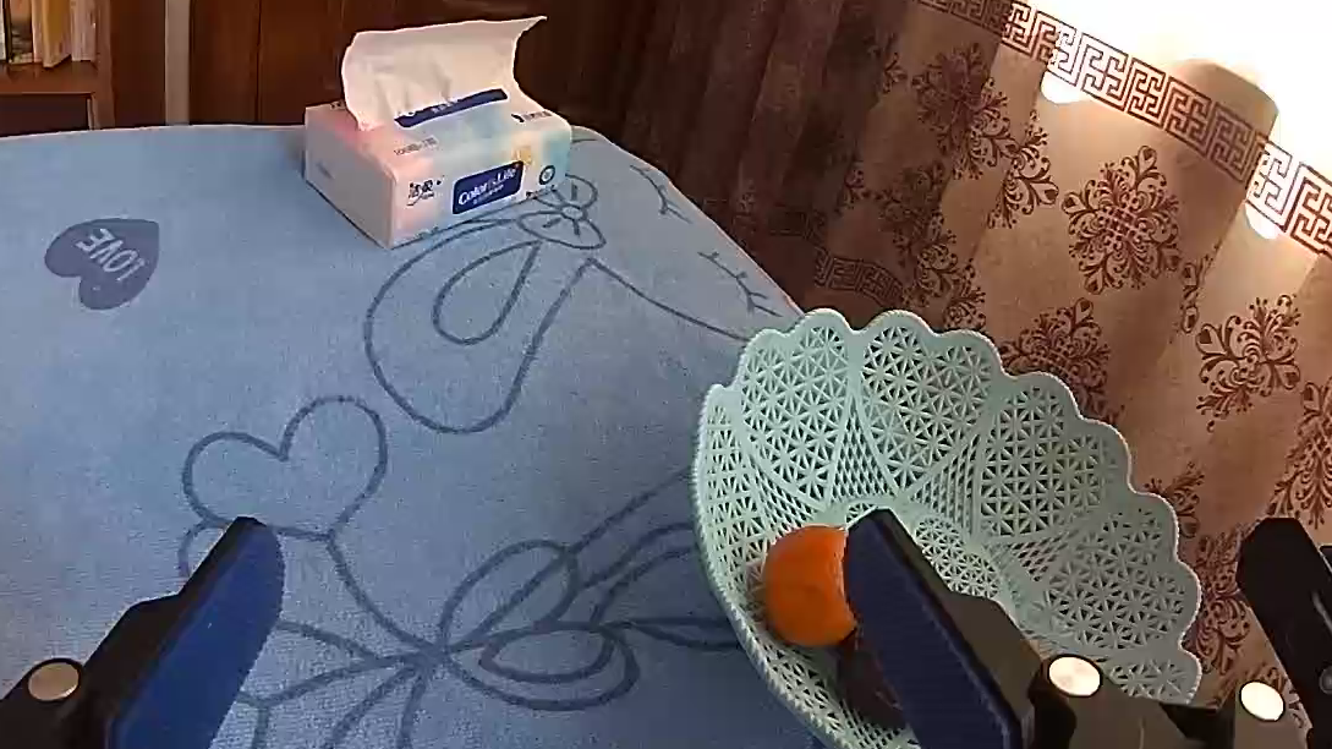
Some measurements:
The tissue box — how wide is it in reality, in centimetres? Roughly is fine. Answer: 13 cm
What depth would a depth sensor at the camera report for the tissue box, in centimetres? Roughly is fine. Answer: 37 cm
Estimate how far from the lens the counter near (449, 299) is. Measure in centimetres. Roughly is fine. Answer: 35 cm
